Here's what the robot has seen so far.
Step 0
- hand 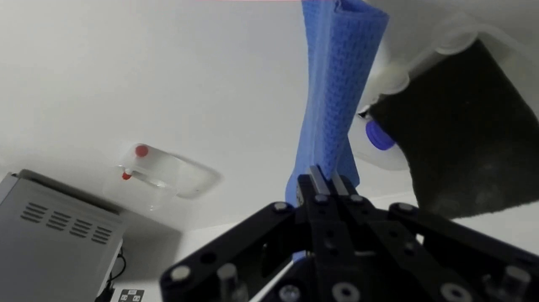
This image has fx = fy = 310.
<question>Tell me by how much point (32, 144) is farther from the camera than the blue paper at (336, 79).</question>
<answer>38.3 centimetres.</answer>
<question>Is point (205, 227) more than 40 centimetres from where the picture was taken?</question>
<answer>Yes.</answer>
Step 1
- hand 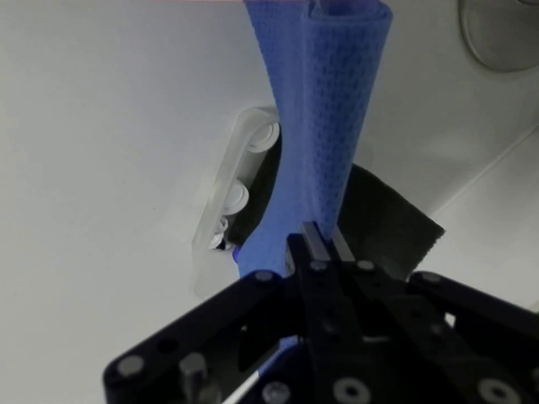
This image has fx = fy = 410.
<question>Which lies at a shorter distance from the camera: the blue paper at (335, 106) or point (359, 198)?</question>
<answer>The blue paper at (335, 106).</answer>
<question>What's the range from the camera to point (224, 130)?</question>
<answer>30.8 centimetres.</answer>
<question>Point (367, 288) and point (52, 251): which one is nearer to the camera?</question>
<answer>Point (367, 288).</answer>
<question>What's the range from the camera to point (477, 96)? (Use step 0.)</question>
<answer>26.5 centimetres.</answer>
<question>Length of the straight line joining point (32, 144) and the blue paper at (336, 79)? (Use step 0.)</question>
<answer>58.3 centimetres.</answer>
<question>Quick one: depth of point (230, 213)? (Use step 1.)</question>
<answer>34.2 centimetres.</answer>
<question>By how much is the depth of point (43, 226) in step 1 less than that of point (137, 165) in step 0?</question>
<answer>20.0 centimetres.</answer>
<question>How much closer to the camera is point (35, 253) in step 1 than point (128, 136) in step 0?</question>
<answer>16.3 centimetres.</answer>
